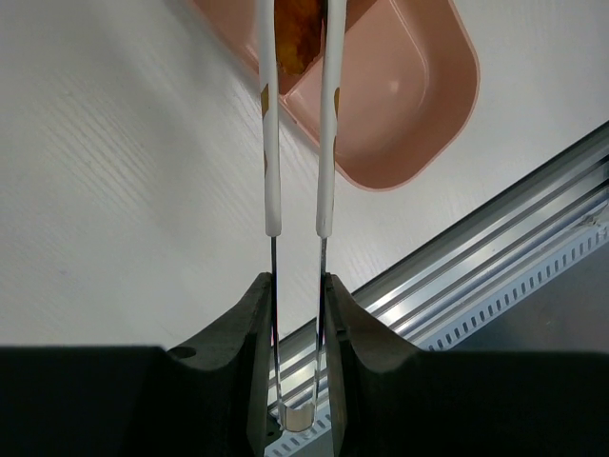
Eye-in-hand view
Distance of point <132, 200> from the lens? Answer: 22.3 cm
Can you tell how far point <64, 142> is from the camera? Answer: 19.7 cm
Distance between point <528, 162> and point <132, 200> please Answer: 31.9 cm
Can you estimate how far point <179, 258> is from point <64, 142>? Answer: 9.6 cm
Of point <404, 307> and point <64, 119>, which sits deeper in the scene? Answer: point <404, 307>
